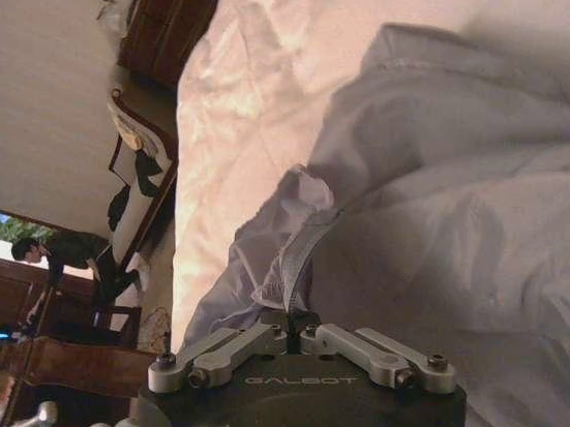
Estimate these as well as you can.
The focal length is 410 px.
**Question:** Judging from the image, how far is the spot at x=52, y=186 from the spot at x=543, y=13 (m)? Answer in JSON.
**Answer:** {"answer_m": 4.46}

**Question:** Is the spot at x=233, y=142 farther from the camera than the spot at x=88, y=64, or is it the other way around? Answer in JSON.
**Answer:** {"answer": "spot at x=88, y=64"}

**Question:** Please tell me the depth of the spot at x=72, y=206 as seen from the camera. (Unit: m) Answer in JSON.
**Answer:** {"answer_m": 4.17}

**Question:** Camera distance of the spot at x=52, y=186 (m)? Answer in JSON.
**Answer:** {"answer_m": 3.97}

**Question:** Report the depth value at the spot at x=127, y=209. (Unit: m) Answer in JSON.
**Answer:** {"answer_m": 3.53}

